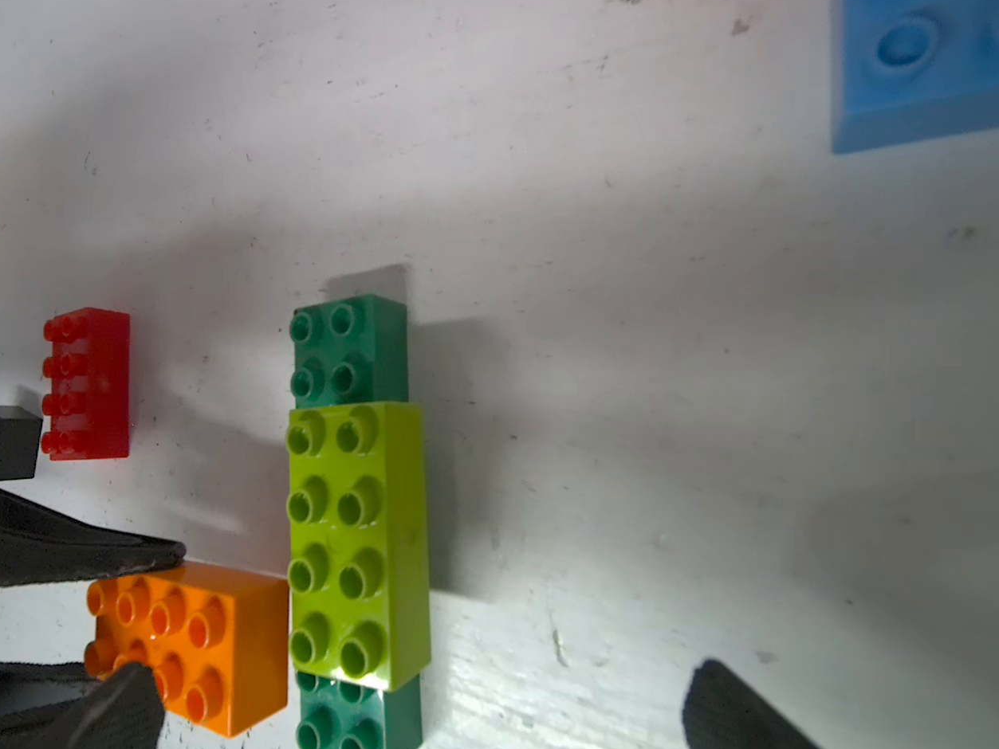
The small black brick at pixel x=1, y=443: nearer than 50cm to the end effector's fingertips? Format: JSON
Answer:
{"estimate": true}
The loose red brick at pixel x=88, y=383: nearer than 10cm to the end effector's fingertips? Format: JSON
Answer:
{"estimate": false}
